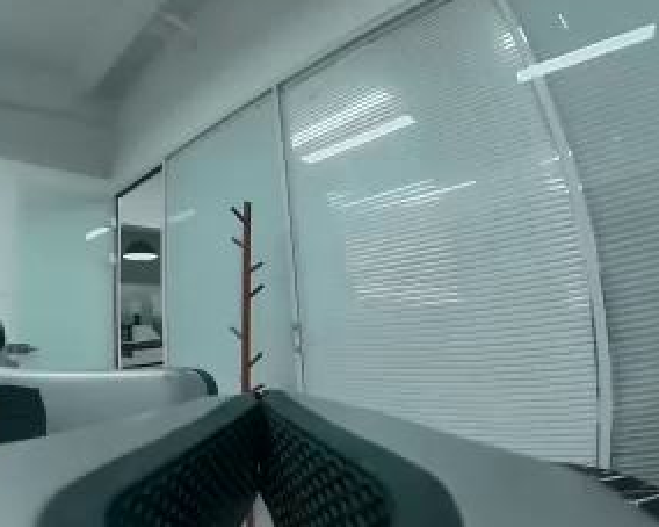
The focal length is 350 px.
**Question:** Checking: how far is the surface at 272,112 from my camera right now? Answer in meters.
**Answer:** approximately 1.972 m

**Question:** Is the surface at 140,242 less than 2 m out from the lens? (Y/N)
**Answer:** N

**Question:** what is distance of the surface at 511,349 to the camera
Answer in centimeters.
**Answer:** approximately 122.9 cm

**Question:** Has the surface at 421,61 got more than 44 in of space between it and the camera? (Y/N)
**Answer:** Y

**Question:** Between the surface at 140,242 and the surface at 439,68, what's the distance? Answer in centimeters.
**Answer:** approximately 331.4 cm

